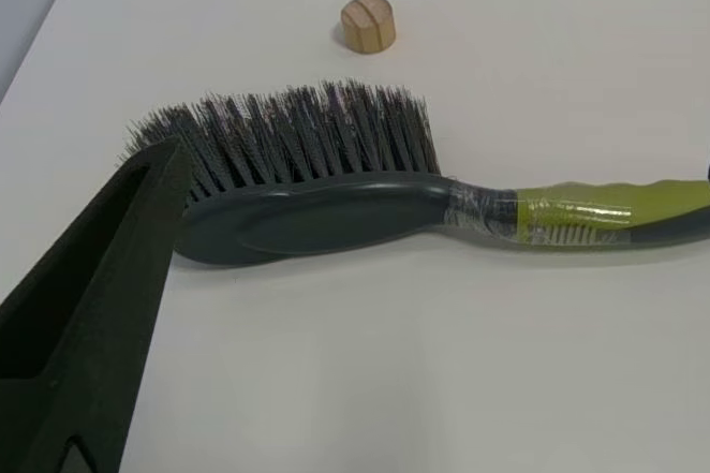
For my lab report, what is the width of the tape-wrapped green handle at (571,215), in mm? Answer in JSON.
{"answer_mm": 27}

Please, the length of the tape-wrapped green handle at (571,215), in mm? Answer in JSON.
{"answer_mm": 81}

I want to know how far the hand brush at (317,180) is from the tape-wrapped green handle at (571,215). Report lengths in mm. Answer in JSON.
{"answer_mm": 114}

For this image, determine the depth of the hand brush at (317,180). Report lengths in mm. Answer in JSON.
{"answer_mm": 312}

